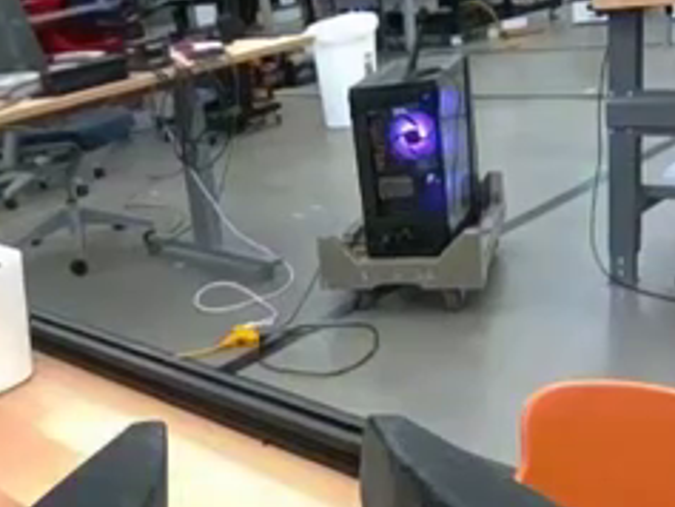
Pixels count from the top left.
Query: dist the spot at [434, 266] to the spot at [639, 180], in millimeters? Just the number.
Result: 598
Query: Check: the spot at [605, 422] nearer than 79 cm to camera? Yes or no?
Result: Yes.
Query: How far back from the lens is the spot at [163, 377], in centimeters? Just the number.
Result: 54.1
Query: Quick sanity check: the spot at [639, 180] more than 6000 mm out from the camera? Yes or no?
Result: No.
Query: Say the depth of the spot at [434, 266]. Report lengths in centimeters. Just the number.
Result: 278.8
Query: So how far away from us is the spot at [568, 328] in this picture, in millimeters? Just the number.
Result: 2602
